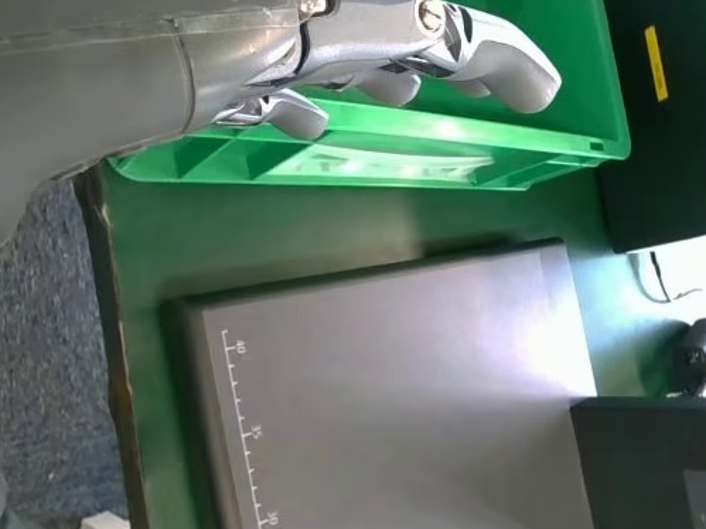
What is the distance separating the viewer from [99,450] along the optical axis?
0.927m

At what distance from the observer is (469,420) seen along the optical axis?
1.312 ft

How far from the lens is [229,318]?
313 millimetres

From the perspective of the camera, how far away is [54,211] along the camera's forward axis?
955 mm

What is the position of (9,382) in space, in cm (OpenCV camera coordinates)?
(-47.0, 16.2, 87.3)

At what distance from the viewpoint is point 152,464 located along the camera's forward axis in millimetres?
310

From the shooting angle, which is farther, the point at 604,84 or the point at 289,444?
the point at 604,84

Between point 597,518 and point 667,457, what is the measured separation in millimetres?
82

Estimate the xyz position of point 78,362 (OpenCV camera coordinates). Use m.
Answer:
(-0.403, 0.145, 0.934)

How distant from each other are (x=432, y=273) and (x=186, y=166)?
173mm

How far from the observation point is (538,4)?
0.540 m

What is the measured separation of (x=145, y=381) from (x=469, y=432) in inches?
8.08

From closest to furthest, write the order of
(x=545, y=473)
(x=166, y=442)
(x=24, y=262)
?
(x=166, y=442)
(x=545, y=473)
(x=24, y=262)

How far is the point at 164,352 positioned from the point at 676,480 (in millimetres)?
344

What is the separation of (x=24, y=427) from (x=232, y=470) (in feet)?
2.303

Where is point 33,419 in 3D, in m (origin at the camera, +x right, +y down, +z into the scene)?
(-0.441, 0.214, 0.880)

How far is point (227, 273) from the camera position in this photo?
349 mm

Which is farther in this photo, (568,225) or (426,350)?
(568,225)

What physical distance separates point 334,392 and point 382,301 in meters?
0.065

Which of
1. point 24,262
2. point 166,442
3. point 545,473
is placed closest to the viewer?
point 166,442

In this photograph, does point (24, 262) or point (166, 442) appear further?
point (24, 262)

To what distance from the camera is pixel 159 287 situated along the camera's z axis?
32.6 cm

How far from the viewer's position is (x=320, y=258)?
38.7cm
